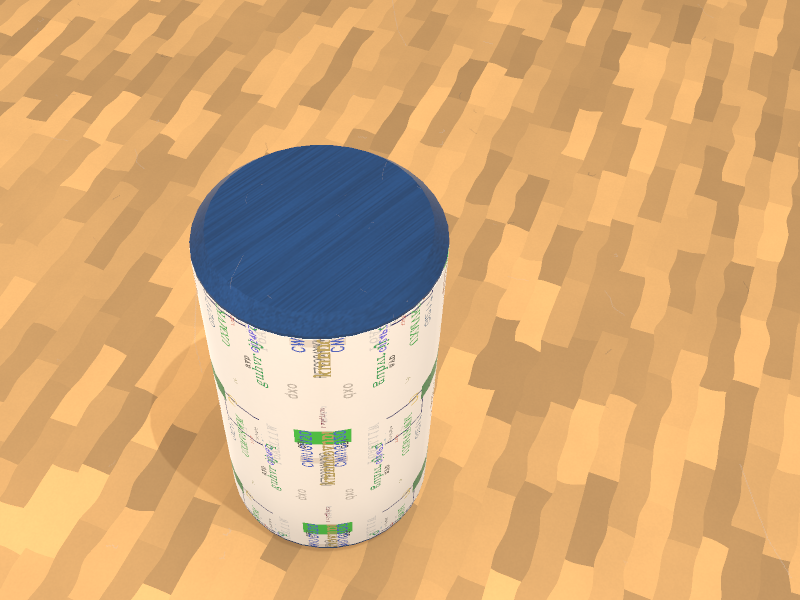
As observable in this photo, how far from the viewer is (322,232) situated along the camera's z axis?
9.61 inches

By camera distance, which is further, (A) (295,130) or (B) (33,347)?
(A) (295,130)

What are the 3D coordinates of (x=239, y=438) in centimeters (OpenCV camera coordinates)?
(-4.7, 4.0, 28.4)

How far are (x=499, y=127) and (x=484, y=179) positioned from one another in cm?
3.6

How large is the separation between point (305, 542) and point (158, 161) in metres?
0.199

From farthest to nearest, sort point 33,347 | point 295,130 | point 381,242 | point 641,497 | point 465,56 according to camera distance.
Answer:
1. point 465,56
2. point 295,130
3. point 33,347
4. point 641,497
5. point 381,242

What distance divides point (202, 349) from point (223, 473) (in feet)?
0.178

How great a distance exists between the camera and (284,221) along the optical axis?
24.6cm

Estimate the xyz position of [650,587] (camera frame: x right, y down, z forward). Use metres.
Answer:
(0.081, 0.093, 0.316)

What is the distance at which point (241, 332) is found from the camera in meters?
0.236

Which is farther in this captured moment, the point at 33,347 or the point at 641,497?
the point at 33,347

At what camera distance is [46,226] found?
16.03 inches

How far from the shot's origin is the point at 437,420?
0.354 metres

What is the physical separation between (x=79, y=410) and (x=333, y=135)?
0.567 feet

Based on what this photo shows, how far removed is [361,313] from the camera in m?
0.230

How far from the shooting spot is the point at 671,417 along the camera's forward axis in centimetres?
35.8

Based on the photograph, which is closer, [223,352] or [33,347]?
[223,352]

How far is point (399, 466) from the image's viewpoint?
294mm

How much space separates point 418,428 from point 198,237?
0.090m

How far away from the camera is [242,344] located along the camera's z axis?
0.240m

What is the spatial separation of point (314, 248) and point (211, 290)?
0.027m

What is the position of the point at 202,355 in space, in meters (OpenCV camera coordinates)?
(-0.074, 0.021, 0.368)

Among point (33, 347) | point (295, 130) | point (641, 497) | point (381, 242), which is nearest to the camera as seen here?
point (381, 242)
